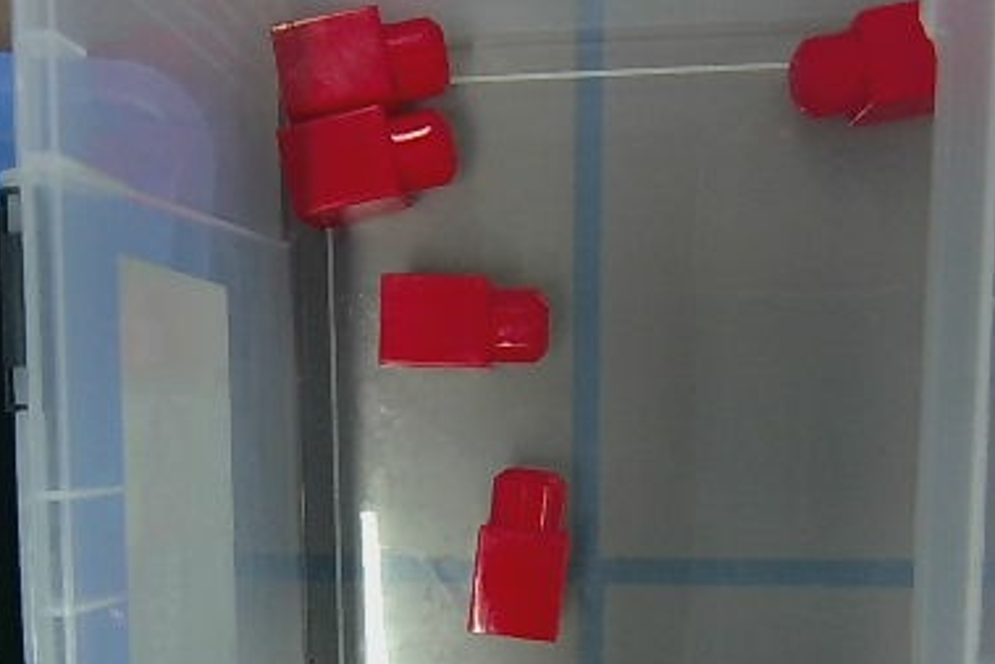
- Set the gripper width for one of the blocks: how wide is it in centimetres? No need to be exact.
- 3 cm.
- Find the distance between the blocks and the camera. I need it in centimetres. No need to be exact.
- 41 cm.
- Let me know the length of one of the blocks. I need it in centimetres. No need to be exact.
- 6 cm.
